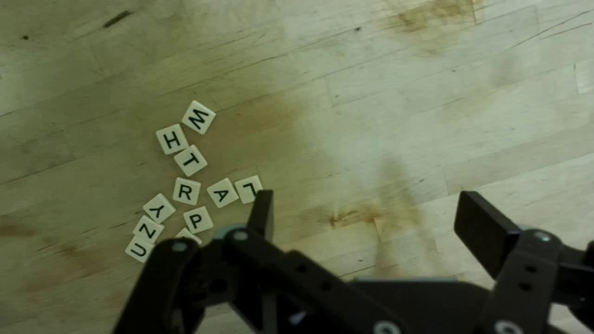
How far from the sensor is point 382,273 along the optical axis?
0.283 m

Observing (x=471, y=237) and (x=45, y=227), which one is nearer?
(x=471, y=237)

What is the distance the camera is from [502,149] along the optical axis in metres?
0.255

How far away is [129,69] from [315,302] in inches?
9.07

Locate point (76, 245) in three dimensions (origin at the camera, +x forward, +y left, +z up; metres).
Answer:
(0.281, 0.183, -0.064)

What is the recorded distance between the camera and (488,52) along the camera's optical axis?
23.7cm

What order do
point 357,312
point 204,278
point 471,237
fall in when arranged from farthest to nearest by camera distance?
point 471,237 → point 204,278 → point 357,312

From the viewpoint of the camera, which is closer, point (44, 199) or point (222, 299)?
point (222, 299)

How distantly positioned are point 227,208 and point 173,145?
0.207 ft

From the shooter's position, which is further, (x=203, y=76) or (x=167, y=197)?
(x=167, y=197)

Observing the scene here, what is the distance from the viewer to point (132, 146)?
258 mm

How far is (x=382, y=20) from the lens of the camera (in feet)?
0.764

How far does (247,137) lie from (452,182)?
16.1 cm

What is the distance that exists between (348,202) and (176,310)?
0.642 ft

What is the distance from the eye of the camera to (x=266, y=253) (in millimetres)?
103

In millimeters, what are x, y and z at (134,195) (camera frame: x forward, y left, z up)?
(268, 130, -22)

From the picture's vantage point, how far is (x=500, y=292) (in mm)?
80

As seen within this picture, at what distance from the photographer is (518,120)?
0.249 metres

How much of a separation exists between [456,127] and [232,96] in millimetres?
166

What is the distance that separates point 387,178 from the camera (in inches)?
10.30

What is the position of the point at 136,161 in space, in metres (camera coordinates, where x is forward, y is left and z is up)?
(0.261, 0.125, 0.005)

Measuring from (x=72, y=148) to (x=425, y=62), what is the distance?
26.9 cm

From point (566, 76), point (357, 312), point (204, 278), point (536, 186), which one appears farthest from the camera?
point (536, 186)
